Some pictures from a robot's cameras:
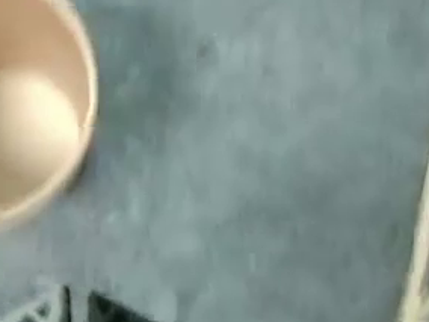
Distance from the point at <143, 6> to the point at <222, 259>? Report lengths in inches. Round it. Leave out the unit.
4
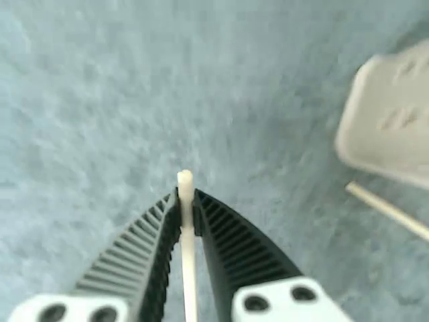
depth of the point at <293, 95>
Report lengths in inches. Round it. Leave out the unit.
8
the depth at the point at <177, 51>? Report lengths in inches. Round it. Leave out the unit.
8
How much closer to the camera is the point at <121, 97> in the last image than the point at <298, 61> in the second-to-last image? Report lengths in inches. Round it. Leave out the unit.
3
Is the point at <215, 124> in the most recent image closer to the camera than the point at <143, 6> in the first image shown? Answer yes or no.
yes
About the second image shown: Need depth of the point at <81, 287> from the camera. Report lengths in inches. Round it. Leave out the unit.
3
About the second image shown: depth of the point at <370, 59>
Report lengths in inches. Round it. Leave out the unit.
8
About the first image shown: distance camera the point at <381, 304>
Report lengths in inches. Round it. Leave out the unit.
10
